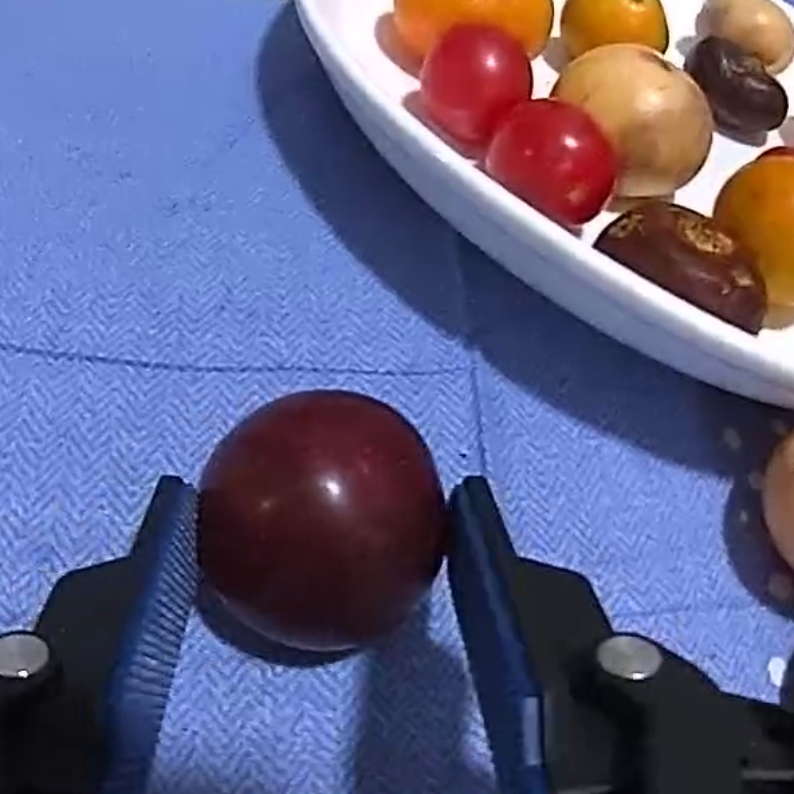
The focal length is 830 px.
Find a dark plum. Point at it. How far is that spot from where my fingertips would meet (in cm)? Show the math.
Where the fingertips would meet: pixel (318, 514), depth ≈ 13.1 cm
Dark plum: pixel (321, 519), depth ≈ 10.0 cm
Forward = object depth − fingertip depth = 10.0 − 13.1 = -3.1 cm
Right of the fingertips ≈ 0.0 cm
Down from the fingertips ≈ -0.7 cm
Total distance = √(forward² + right² + down²) = √((-3.1)² + 0.0² + (-0.7)²) = 3.2 cm
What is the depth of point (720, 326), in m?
0.139
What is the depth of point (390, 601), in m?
0.107
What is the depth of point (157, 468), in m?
0.143
